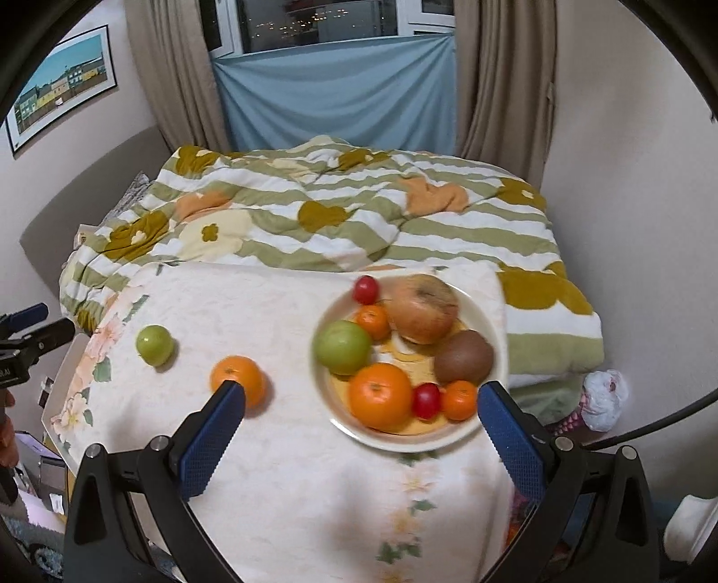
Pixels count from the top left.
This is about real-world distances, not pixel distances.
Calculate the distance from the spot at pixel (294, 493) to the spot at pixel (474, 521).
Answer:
About 166 mm.
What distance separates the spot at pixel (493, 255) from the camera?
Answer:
About 633 mm.
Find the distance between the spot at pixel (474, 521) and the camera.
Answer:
About 173 mm.
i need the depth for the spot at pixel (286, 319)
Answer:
About 333 mm.
